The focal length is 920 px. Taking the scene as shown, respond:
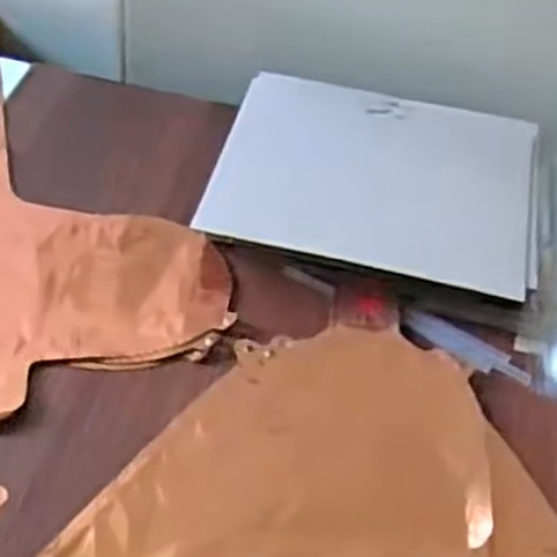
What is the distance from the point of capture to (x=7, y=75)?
0.691 metres

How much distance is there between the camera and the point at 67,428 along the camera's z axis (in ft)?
1.545

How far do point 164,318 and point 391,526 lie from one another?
0.173 metres

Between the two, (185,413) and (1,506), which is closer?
(1,506)

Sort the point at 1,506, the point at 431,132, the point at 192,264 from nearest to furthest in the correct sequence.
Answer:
1. the point at 1,506
2. the point at 192,264
3. the point at 431,132

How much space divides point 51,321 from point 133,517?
0.441 feet

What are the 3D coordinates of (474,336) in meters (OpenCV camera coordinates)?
(0.113, 0.035, 0.548)

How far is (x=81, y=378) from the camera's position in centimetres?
49.4

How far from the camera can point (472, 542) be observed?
44.5 centimetres

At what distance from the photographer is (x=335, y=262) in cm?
56.0

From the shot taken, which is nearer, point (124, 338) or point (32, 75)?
point (124, 338)

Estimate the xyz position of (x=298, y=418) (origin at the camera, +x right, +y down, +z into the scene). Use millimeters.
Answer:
(11, 75, 487)

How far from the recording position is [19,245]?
55.5 centimetres

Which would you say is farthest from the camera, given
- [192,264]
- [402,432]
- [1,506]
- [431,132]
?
[431,132]

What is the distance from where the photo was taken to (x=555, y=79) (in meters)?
0.681

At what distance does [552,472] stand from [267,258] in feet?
0.662

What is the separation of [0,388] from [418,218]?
0.275 meters

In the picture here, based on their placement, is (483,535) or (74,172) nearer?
(483,535)

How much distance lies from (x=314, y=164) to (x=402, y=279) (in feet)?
0.302

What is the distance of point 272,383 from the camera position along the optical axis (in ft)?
1.654

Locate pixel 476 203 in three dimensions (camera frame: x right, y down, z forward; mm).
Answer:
(123, -46, 595)

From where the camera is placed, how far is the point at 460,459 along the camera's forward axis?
47.6 centimetres

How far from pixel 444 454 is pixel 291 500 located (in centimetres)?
8.4
